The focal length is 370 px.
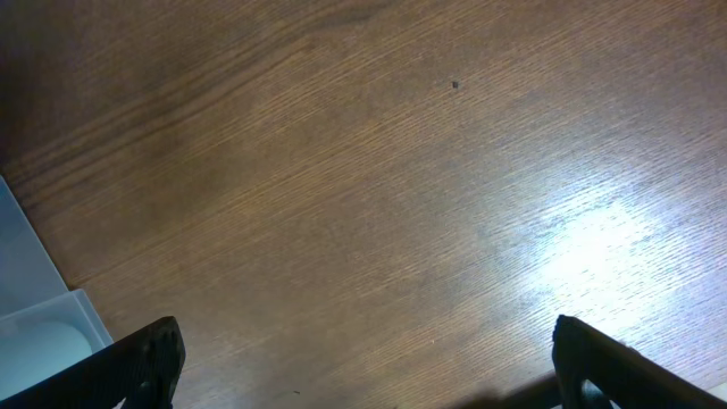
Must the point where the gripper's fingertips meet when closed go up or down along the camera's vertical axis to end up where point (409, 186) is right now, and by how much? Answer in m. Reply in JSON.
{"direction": "up", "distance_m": 0.047}

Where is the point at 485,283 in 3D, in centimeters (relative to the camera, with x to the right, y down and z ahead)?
(9.8, 6.2, 28.6)

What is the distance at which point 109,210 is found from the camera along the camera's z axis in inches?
11.15

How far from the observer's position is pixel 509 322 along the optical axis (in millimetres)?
291

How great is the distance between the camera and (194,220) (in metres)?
0.283

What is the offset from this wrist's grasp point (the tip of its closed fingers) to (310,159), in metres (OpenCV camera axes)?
(-0.036, -0.067, 0.179)

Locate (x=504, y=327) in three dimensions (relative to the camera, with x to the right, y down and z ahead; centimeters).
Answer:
(11.5, 9.9, 29.2)

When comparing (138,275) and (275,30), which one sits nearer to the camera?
(275,30)

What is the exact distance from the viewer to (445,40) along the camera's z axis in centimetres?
25.9

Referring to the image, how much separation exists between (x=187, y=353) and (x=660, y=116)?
0.406m

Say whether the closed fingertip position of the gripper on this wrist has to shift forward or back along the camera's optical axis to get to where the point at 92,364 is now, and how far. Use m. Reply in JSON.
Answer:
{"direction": "back", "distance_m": 0.025}

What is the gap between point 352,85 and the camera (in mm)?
265

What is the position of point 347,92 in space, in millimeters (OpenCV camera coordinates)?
(-9, -80, 266)

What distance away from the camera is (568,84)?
0.262 meters

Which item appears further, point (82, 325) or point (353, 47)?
point (82, 325)

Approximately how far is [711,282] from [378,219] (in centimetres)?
26.2

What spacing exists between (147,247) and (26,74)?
0.498ft

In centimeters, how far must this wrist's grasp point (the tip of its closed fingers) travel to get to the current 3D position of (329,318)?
20.8

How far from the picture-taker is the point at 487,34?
0.258 meters

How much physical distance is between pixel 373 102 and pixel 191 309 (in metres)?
0.216

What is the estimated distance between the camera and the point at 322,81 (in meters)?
0.265

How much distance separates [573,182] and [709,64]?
12.1 cm

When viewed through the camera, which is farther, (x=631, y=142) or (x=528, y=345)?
(x=528, y=345)

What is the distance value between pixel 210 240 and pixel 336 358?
0.138 metres

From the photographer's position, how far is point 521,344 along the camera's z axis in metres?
0.294
